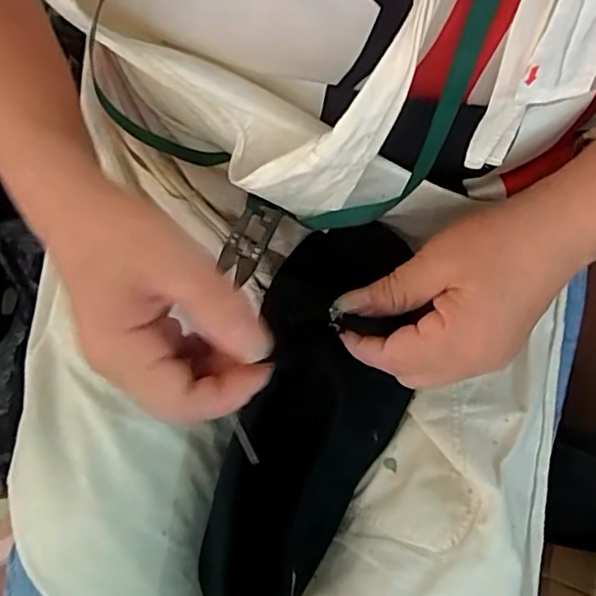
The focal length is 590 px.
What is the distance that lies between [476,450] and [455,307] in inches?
3.88

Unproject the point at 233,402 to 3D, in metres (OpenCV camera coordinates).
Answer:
(-0.028, 0.047, 0.262)

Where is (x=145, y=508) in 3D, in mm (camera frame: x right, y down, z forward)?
(-89, 125, 346)

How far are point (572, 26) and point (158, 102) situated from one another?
0.218 meters

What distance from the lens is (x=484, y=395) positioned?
0.339m

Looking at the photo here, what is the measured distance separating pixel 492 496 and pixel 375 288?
0.418ft

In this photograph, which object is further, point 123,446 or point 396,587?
point 123,446

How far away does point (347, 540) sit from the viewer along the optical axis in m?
0.352

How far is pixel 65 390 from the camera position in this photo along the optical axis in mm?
371

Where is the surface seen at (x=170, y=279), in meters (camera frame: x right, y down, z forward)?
(-0.053, -0.007, 0.254)

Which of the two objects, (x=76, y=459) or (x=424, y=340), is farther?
(x=76, y=459)

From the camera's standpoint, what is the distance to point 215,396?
259mm

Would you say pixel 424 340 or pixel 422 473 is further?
pixel 422 473

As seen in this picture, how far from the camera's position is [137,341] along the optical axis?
0.251 metres

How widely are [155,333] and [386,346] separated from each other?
110 mm

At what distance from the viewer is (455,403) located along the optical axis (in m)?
0.339

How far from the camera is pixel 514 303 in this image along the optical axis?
10.44 inches

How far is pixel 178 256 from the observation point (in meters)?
0.258

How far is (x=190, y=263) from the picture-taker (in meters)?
0.258

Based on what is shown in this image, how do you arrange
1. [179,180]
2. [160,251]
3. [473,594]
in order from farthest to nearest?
1. [179,180]
2. [473,594]
3. [160,251]

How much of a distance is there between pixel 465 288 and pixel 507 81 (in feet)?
0.308

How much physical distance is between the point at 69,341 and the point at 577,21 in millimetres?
330

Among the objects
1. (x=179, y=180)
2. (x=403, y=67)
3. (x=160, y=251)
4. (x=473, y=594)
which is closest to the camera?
(x=403, y=67)
